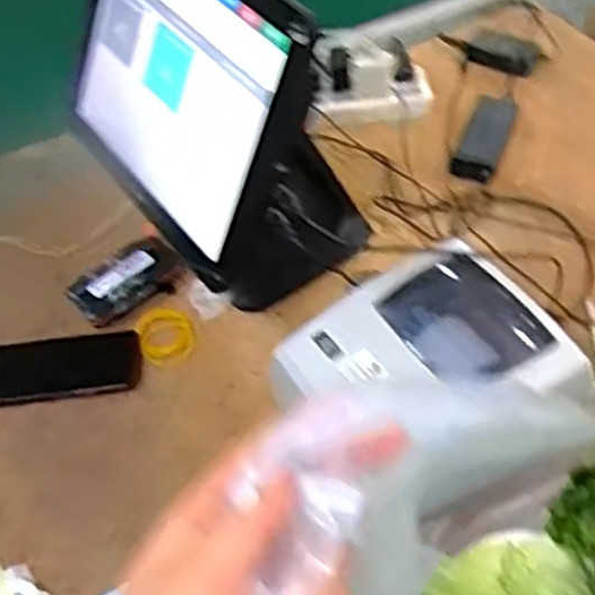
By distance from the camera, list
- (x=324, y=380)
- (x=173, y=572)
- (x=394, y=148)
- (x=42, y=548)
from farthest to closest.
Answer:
(x=394, y=148) → (x=42, y=548) → (x=324, y=380) → (x=173, y=572)

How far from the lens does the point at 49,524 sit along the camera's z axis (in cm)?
82.2

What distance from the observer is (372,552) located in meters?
0.784

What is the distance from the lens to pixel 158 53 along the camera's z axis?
0.856 metres

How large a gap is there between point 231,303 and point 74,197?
410mm

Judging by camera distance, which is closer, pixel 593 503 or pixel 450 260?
pixel 593 503

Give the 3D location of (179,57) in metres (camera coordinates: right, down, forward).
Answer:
(-0.111, -0.226, 0.826)

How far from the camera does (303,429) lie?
1.141 feet

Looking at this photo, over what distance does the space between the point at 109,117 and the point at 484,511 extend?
559 mm

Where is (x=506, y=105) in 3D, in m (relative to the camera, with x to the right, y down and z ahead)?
(0.269, -0.247, 1.106)

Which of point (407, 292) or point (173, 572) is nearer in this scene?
point (173, 572)

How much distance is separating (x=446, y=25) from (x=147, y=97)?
0.587 m

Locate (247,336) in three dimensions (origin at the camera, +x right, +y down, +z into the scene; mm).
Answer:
(-54, 42, 934)

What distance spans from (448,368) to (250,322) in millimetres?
251

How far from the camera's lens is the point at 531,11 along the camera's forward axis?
1248mm

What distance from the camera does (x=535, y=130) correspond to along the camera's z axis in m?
1.104

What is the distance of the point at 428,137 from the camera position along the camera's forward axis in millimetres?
1100

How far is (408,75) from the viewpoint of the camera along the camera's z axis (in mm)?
1142

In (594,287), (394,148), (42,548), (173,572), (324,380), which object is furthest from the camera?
(394,148)

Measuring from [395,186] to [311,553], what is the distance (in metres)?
0.765

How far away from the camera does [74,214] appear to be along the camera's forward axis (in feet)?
4.130

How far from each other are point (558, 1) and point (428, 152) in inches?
19.01
